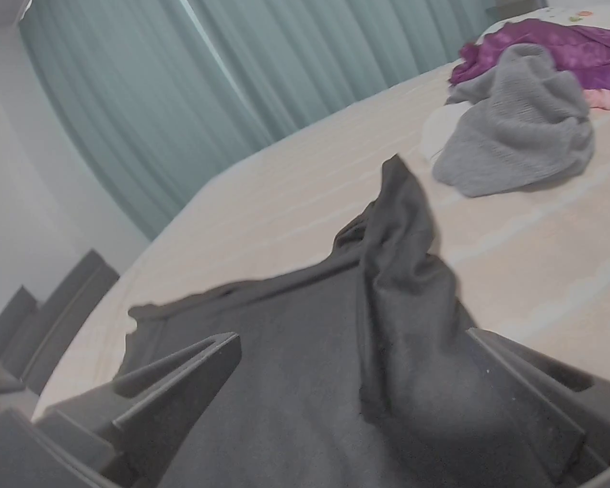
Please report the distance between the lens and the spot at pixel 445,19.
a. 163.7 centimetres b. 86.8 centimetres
b. 86.8 centimetres
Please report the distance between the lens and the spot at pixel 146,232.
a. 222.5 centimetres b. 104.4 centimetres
a. 222.5 centimetres
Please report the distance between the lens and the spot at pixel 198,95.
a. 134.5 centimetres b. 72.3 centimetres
a. 134.5 centimetres
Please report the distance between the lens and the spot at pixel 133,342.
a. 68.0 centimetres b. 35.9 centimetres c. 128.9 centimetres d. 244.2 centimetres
b. 35.9 centimetres
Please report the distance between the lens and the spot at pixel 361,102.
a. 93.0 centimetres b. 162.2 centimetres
a. 93.0 centimetres
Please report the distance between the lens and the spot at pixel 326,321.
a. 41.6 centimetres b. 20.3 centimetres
b. 20.3 centimetres
